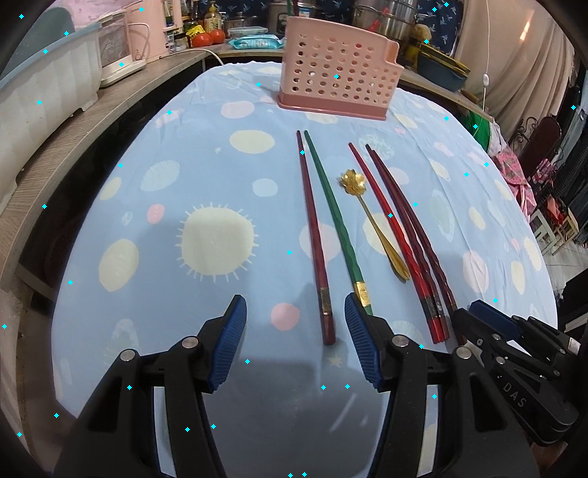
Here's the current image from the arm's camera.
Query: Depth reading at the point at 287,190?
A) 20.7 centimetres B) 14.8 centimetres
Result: A
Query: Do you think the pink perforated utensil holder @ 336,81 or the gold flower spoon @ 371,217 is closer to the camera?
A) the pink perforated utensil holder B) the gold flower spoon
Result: B
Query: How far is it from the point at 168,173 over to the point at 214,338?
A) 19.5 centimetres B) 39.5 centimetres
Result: A
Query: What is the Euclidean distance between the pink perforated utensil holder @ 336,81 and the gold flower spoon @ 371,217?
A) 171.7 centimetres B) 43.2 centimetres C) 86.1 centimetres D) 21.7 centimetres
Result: D
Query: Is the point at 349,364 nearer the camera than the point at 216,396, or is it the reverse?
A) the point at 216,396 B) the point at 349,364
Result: A
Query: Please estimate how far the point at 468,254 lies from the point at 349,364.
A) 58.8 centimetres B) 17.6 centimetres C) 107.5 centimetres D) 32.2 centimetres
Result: B
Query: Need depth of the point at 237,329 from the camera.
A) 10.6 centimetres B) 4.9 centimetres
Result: A
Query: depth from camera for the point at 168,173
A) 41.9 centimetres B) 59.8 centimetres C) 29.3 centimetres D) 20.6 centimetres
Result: D
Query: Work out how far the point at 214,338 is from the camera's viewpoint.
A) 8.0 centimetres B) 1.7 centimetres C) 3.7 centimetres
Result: A
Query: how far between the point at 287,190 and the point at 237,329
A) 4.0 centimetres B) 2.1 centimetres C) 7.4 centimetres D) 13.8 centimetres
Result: D
